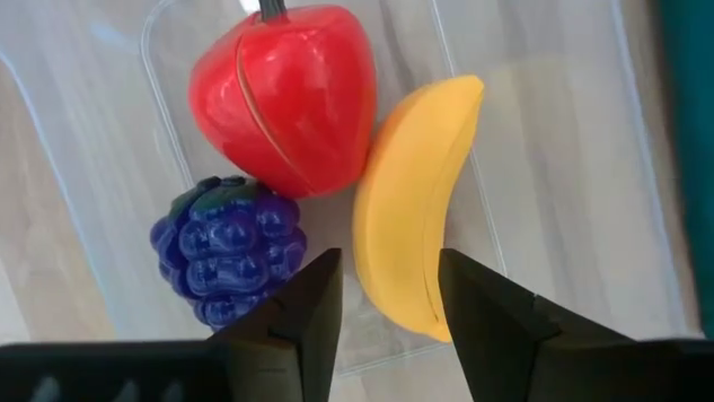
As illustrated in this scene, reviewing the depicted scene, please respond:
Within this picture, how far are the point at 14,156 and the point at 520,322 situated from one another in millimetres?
203

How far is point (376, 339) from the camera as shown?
0.164 metres

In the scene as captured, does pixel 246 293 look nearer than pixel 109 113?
Yes

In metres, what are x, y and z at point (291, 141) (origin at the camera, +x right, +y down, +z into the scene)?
(-0.019, -0.017, 0.108)

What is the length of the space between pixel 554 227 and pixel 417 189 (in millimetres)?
75

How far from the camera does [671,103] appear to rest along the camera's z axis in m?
0.149

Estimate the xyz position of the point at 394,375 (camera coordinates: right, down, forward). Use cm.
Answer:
(1.7, 8.0, 16.6)

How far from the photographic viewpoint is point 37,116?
15.5cm

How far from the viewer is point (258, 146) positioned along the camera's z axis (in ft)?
0.353

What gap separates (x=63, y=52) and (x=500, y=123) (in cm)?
18.4

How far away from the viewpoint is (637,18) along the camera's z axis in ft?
0.476

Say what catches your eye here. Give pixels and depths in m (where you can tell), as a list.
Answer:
- clear tupperware (549, 145)
- yellow banana (414, 212): 0.125 m
- red strawberry (284, 94): 0.102 m

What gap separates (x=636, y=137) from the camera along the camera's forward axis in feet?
0.496

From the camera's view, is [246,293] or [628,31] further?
[628,31]

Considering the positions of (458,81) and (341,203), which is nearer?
(458,81)

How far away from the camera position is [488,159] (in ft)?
0.504

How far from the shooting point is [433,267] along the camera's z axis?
0.429ft

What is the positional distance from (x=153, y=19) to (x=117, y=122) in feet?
0.148
